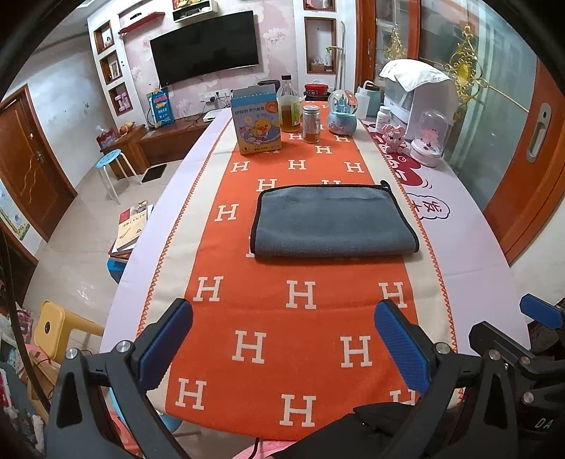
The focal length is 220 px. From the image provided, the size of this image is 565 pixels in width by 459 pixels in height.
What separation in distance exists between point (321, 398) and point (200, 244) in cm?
33.4

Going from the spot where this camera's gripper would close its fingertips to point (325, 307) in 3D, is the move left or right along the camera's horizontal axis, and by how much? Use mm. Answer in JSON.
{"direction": "right", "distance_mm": 66}

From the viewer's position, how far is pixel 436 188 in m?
0.465

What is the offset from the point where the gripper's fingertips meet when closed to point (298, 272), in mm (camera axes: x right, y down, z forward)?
(28, 19, 216)

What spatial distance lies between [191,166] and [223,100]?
1.872m

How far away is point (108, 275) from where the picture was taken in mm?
1247

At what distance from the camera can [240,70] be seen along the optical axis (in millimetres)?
1677

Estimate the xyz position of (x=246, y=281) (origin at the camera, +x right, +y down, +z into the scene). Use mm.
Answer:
(-56, 69, 343)

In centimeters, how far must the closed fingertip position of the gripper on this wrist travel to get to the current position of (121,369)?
9.8

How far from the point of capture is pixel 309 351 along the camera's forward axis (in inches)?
10.55

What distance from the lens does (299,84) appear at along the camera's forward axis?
1.725 m

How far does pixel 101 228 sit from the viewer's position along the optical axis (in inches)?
61.80

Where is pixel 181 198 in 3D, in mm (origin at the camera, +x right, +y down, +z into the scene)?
(-247, -100, 490)

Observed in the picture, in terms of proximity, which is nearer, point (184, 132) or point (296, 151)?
point (296, 151)

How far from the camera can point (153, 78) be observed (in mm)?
1592

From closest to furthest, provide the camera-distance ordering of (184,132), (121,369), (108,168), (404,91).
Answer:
(121,369) < (404,91) < (184,132) < (108,168)

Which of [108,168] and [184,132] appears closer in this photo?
[184,132]

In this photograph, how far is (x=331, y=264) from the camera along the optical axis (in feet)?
1.150

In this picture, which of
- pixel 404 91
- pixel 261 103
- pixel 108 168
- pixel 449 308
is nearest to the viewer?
pixel 449 308

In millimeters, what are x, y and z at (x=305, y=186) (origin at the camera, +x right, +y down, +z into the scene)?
(53, -113, 460)

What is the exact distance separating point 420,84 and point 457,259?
0.517 meters

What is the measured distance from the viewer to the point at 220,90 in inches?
72.29

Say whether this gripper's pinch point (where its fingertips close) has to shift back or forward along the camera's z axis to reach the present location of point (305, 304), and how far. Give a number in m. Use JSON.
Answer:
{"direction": "forward", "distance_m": 0.181}

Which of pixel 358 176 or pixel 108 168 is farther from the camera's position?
pixel 108 168

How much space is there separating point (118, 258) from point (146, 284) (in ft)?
1.576

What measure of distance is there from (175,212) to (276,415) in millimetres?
450

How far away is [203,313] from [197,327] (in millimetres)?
24
